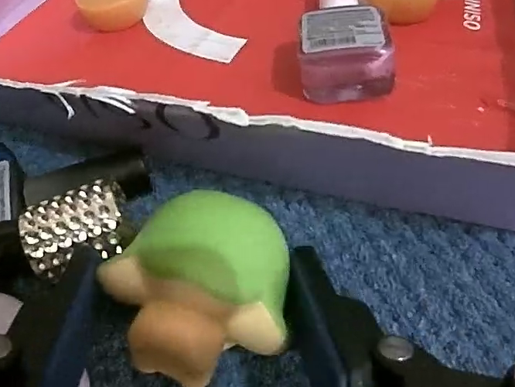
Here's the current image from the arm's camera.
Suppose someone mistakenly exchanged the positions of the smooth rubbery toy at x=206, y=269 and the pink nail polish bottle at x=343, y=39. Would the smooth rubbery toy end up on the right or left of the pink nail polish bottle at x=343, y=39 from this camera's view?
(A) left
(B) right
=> (B)
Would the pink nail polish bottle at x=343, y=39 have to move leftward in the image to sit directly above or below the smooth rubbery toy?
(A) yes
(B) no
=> (A)
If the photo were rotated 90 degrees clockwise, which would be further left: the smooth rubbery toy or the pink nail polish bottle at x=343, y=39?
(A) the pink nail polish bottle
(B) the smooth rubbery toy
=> (B)
